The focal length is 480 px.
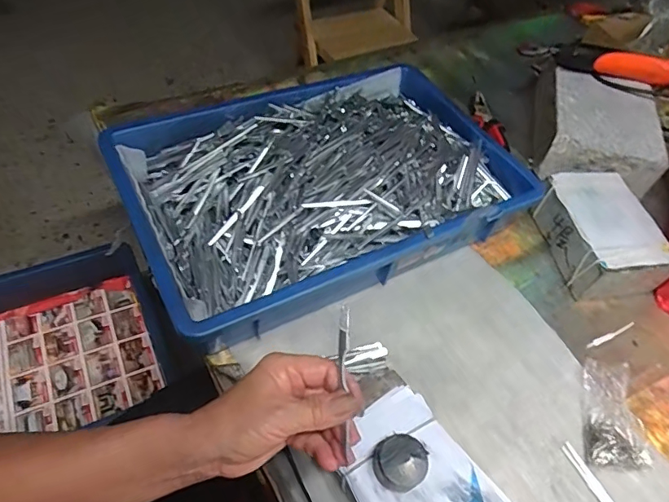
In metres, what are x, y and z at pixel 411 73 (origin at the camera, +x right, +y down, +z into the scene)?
(0.105, -0.241, 0.659)

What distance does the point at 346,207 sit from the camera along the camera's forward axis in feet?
1.641

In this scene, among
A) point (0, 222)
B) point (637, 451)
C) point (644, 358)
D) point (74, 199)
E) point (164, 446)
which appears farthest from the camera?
point (74, 199)

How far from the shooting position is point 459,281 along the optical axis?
0.537 m

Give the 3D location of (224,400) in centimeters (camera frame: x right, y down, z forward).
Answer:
(-7.2, 9.8, 31.6)

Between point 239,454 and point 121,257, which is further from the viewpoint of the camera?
point 121,257

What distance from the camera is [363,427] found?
0.390 m

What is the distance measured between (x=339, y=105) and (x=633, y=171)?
0.370 m

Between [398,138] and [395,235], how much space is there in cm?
12.7

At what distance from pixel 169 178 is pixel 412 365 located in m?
0.324

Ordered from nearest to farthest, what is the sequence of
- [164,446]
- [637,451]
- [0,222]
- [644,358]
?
[164,446], [637,451], [644,358], [0,222]

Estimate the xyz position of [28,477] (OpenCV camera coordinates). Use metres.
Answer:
(-0.181, 0.134, 0.286)

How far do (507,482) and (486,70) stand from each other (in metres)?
0.629

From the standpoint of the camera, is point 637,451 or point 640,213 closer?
point 637,451

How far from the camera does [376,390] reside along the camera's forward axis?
1.363 ft

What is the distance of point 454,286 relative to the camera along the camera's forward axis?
0.534m

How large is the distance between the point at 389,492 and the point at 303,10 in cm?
110.2

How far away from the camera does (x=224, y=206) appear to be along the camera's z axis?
0.517 metres

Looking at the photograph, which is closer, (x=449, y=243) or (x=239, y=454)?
(x=239, y=454)

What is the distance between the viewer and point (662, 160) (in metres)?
0.587

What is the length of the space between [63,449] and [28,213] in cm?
95.2

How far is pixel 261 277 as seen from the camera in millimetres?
491

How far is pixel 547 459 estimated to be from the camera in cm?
43.6
